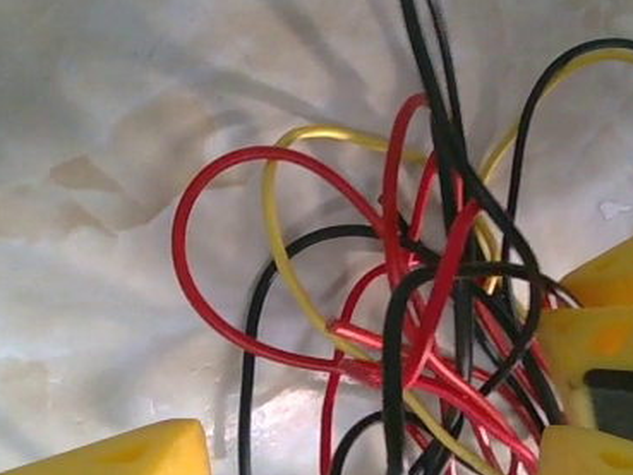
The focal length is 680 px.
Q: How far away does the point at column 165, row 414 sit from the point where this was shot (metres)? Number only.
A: 0.18
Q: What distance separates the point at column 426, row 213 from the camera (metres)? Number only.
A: 0.20
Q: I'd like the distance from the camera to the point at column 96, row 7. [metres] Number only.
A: 0.16
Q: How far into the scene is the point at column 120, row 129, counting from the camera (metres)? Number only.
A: 0.16
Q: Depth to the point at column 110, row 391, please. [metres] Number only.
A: 0.17
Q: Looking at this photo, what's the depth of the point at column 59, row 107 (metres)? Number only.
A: 0.16
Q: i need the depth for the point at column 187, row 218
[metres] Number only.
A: 0.17
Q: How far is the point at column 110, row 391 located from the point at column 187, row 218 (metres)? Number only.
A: 0.05
